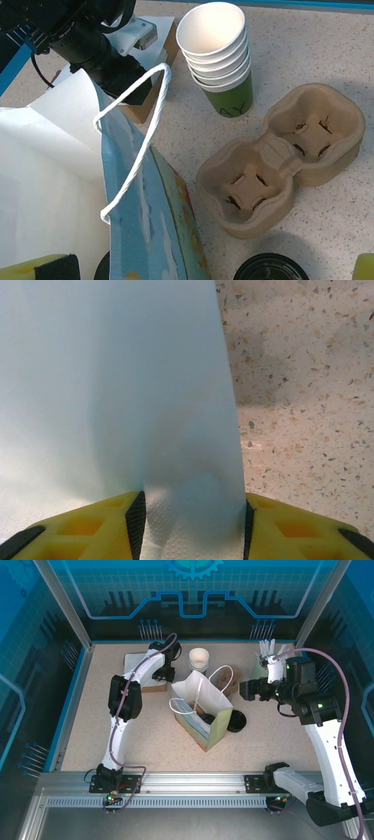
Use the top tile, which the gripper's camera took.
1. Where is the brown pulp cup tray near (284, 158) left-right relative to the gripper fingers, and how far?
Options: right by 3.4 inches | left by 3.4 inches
right by 3.4 inches
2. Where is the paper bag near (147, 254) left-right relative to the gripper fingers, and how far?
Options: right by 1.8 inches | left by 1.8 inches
left by 1.8 inches
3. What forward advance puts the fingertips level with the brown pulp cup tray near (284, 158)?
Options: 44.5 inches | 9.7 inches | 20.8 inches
9.7 inches
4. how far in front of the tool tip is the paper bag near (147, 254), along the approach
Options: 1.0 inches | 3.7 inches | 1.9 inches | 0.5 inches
3.7 inches
